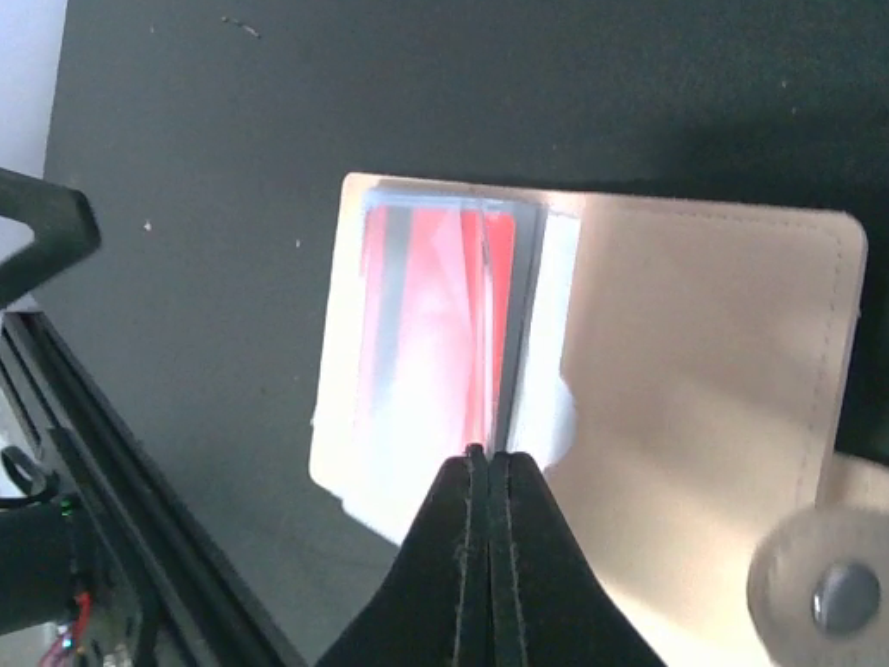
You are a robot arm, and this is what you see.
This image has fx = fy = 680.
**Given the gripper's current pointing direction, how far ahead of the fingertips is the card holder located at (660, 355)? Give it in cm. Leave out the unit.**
4

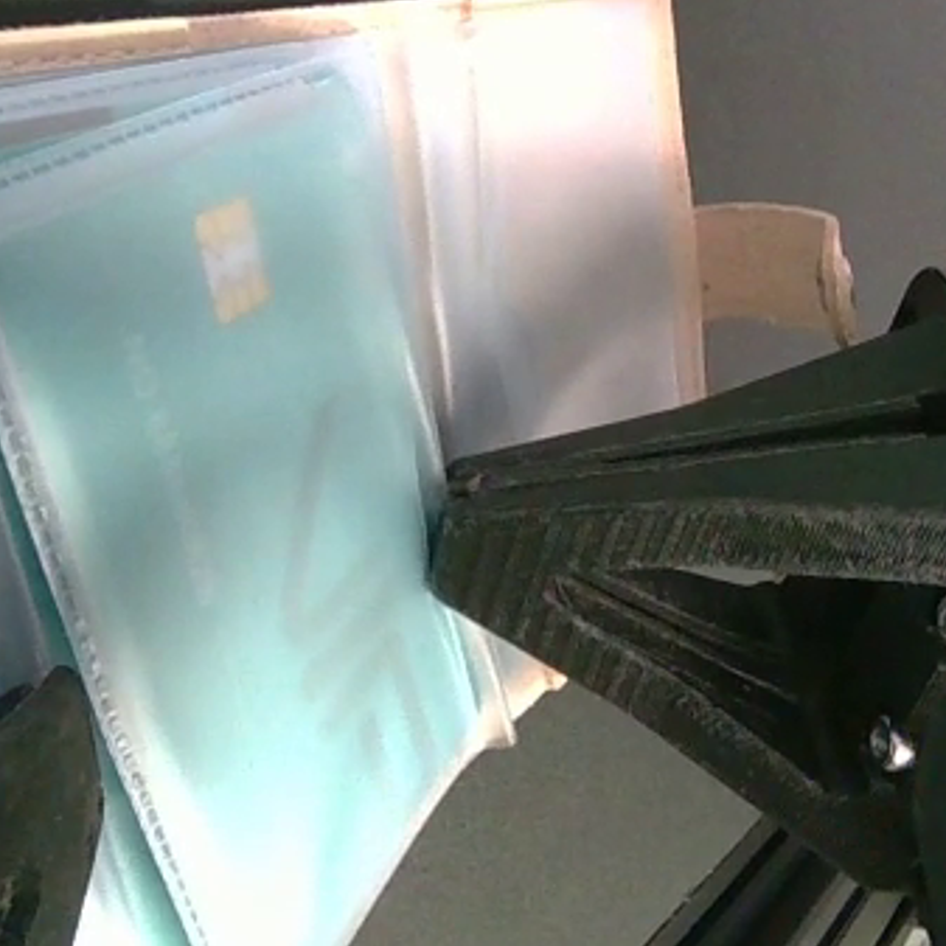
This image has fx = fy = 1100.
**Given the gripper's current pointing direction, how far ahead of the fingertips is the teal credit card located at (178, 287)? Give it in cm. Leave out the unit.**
2

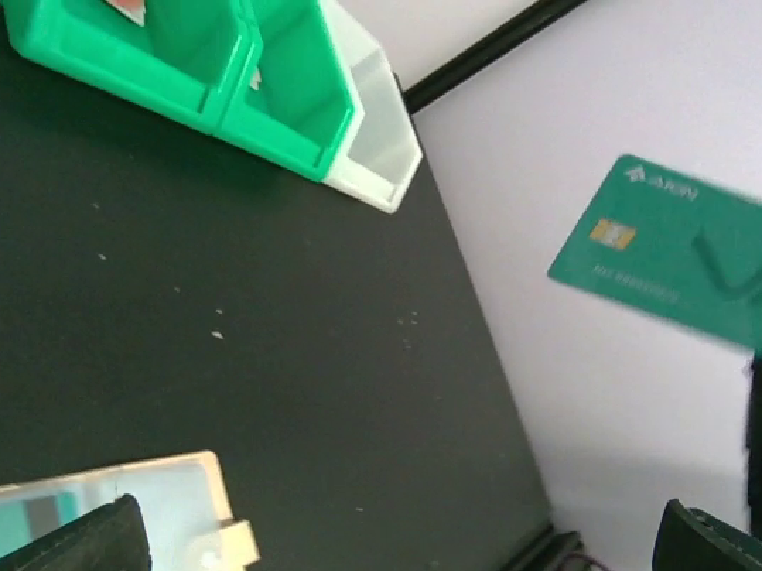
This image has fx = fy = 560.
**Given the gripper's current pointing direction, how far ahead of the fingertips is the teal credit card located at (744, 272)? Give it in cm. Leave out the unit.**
8

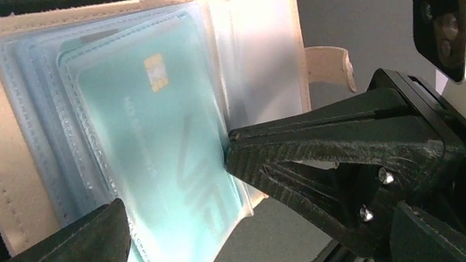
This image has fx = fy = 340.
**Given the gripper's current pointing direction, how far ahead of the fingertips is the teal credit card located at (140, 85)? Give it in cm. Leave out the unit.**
3

